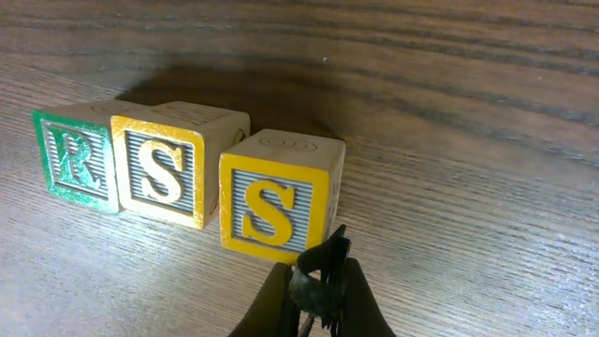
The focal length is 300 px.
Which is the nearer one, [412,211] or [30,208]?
[412,211]

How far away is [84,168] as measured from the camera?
9.7 centimetres

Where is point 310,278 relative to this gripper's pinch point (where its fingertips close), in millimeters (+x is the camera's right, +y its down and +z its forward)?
(3, -8, -22)

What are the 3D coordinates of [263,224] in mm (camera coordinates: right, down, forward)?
(-9, 16, 85)

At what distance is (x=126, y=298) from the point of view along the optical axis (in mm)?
164

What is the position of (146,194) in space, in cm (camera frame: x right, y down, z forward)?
(-4.6, 0.8, 9.3)

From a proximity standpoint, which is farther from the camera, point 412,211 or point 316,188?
point 412,211

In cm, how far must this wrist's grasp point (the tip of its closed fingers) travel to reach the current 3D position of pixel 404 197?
4.6

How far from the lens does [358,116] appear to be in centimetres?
9.9

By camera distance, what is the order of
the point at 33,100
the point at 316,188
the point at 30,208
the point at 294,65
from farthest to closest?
the point at 30,208
the point at 33,100
the point at 294,65
the point at 316,188

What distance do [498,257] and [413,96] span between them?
0.203 ft

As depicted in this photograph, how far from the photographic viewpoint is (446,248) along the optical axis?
0.106 metres

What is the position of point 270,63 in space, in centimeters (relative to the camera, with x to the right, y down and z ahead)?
(-0.9, -3.5, 10.2)

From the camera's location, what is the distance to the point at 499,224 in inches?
3.86

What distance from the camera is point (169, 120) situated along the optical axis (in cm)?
8.8

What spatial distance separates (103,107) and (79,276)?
0.117 metres

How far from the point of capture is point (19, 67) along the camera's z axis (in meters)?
0.132

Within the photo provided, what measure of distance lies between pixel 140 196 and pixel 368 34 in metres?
0.086

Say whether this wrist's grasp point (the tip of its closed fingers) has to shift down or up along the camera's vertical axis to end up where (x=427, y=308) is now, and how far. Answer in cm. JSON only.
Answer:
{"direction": "down", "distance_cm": 1.9}

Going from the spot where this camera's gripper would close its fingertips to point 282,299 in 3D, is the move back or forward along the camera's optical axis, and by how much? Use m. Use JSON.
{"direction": "back", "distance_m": 0.028}

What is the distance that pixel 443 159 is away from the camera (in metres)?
0.096

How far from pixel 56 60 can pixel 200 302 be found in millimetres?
126

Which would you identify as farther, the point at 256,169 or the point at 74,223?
the point at 74,223

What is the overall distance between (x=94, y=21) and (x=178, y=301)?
131mm

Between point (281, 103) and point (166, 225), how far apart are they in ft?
0.263

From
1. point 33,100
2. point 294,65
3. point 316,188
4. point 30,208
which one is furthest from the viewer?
point 30,208

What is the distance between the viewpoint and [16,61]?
0.132 metres
